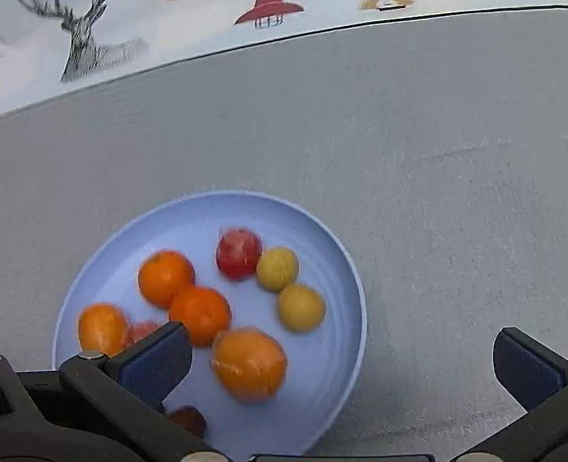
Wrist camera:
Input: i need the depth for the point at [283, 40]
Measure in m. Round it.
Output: roughly 0.46 metres
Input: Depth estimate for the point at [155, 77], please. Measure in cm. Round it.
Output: roughly 47 centimetres
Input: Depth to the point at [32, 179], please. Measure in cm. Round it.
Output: roughly 42 centimetres
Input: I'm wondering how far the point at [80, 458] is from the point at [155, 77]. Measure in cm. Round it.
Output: roughly 47 centimetres
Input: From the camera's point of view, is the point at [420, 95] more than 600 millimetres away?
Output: no
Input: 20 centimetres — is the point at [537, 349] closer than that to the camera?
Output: yes
